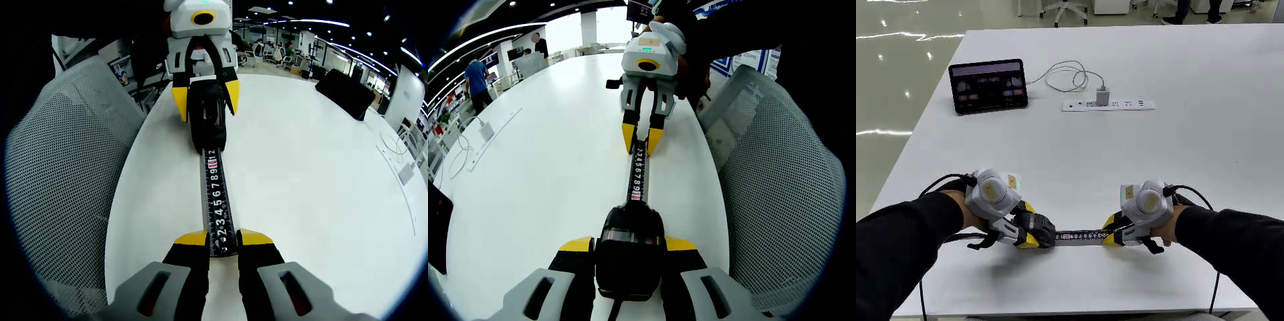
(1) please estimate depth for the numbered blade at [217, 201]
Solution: 13.6 cm.
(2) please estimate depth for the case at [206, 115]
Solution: 15.3 cm.
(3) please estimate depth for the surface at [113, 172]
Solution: 19.1 cm.
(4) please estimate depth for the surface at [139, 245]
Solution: 11.3 cm.
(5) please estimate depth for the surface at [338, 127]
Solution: 24.2 cm.
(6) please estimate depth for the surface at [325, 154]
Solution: 18.7 cm.
